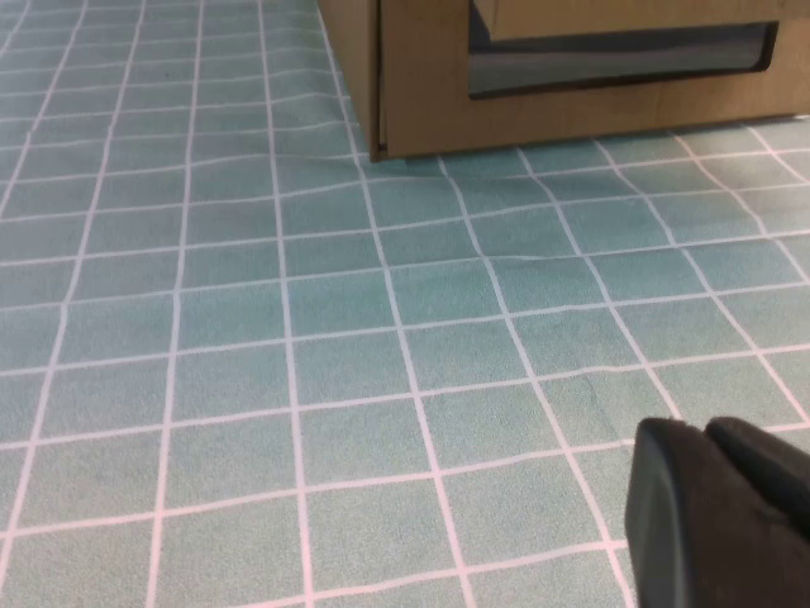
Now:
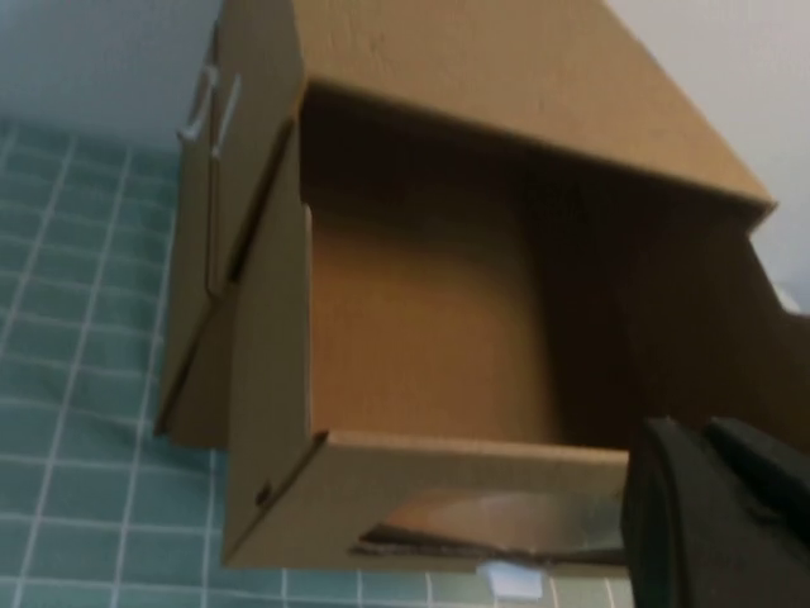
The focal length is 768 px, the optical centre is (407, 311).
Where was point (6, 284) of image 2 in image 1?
[181, 90]
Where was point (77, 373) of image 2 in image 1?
[275, 132]
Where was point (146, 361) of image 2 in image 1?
[339, 113]
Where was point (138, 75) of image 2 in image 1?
out of view
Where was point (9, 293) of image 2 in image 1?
[186, 95]
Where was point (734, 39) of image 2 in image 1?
out of view
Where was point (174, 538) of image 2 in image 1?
[429, 226]
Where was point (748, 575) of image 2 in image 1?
on the gripper
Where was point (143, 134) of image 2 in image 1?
out of view
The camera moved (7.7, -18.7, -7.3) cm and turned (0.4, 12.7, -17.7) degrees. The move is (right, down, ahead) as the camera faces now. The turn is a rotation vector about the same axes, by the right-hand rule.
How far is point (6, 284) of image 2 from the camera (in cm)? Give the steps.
In image 1: (181, 90)
Lens distortion: small
Without the rotation = (181, 90) rotated by (-0.4, -12.7, 17.7) degrees = (71, -13)
Shift in y = -13 − 284 = -297 px
Pixels from centre = -13 − 311 = -324 px
Depth = (focal length × move down − pixels from centre × move ahead) ÷ shift = (768 × (-18.7) − (-324) × (-7.3)) ÷ (-297) = (-14361.6 − 2365.2) ÷ (-297) = -16726.8 ÷ (-297) = 56.3 cm
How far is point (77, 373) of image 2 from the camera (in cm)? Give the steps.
In image 1: (275, 132)
Lens distortion: small
Without the rotation = (275, 132) rotated by (-0.4, -12.7, 17.7) degrees = (158, 67)
Shift in y = 67 − 373 = -306 px
Pixels from centre = 67 − 311 = -244 px
Depth = (focal length × move down − pixels from centre × move ahead) ÷ shift = (768 × (-18.7) − (-244) × (-7.3)) ÷ (-306) = (-14361.6 − 1781.2) ÷ (-306) = -16142.8 ÷ (-306) = 52.8 cm
